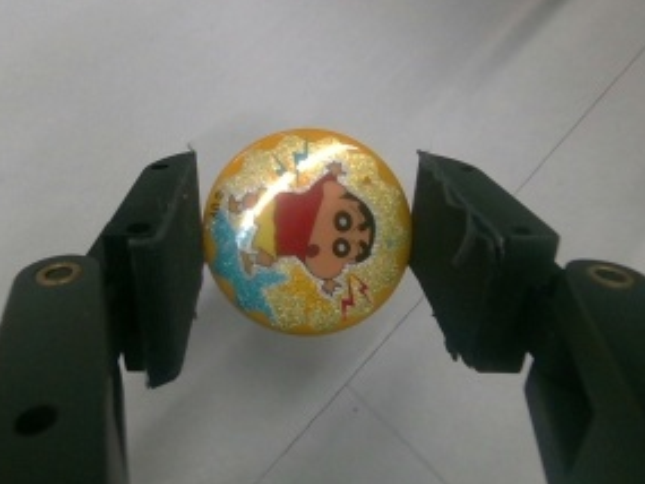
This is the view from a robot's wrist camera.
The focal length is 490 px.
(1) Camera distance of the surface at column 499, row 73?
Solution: 0.171 m
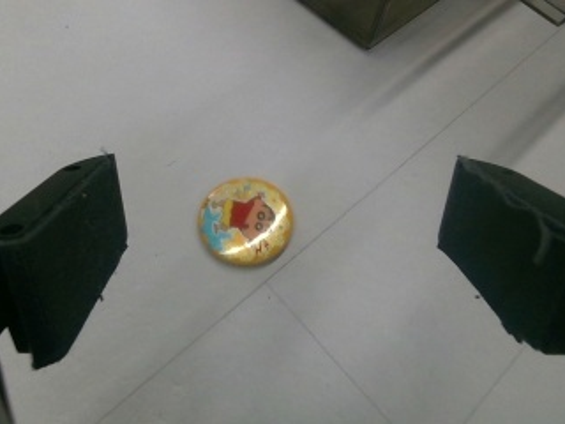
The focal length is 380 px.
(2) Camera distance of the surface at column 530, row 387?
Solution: 0.160 m
